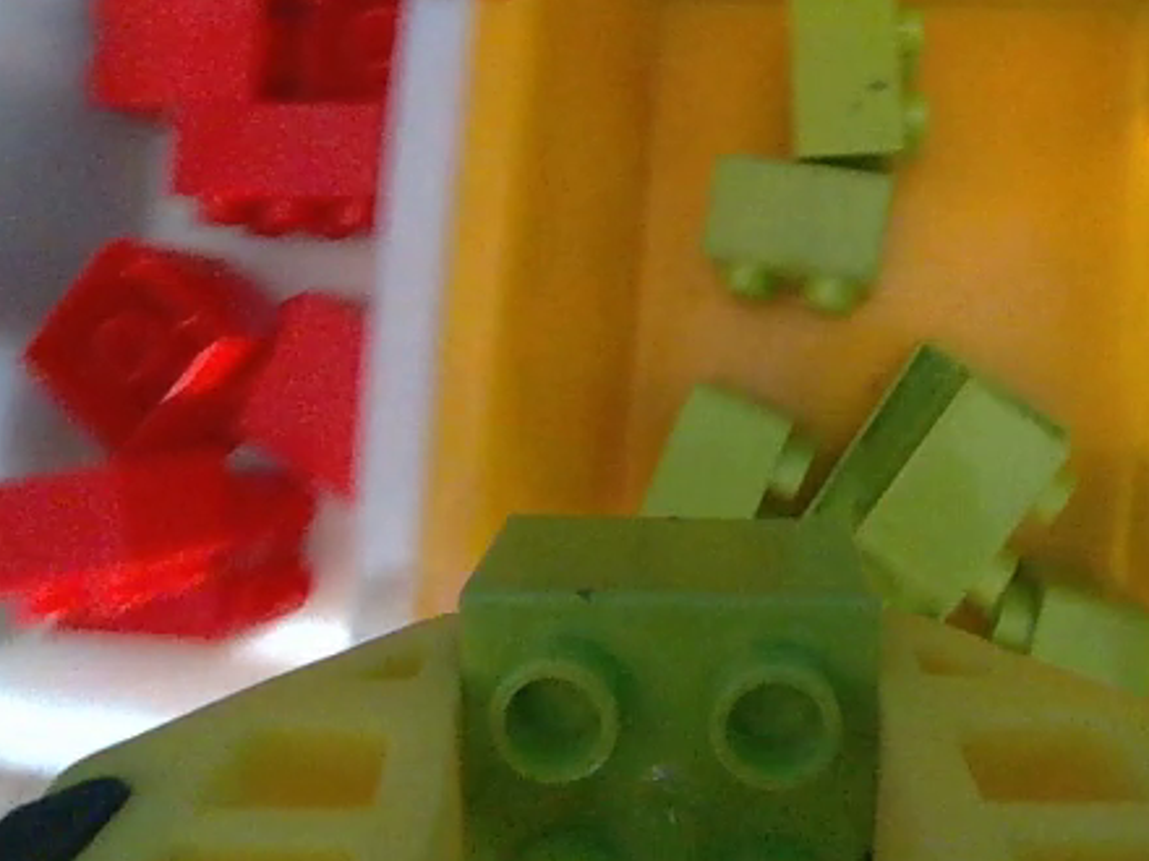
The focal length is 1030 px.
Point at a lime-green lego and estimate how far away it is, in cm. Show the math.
Pixel: (672, 671)
Opposite edges: (463, 710), (876, 710)
Span in the image = 876 - 463 = 413 px
Actual span ≈ 3.0 cm
Distance = focal length × actual span / span in the image = 1030 × 3.0 / 413 = 7.5 cm
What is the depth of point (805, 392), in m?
0.207
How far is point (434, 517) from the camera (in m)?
0.142
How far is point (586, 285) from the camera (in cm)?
17.7
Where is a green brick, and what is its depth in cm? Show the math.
Pixel: (800, 225)
Opposite edges: (709, 222), (880, 245)
Span in the image = √((880 - 709)² + (245 - 222)²) = 173 px
Actual span ≈ 3.0 cm
Distance = focal length × actual span / span in the image = 1030 × 3.0 / 173 = 17.9 cm
